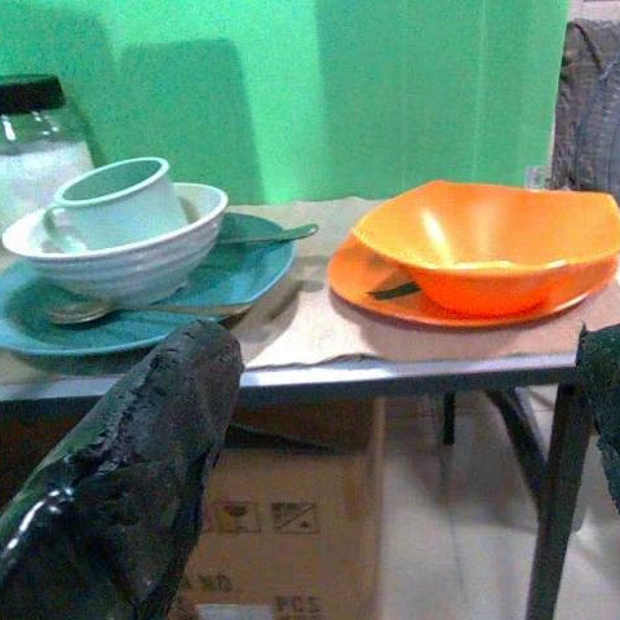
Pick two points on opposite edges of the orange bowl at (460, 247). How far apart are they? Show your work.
Real size ≈ 15.6 cm
Edges: (360, 240), (610, 259)
Size in the image = √((610 - 360)² + (259 - 240)²) = 251 px
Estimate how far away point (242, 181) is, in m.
0.59
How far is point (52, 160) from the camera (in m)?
0.50
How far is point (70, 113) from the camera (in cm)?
52.1
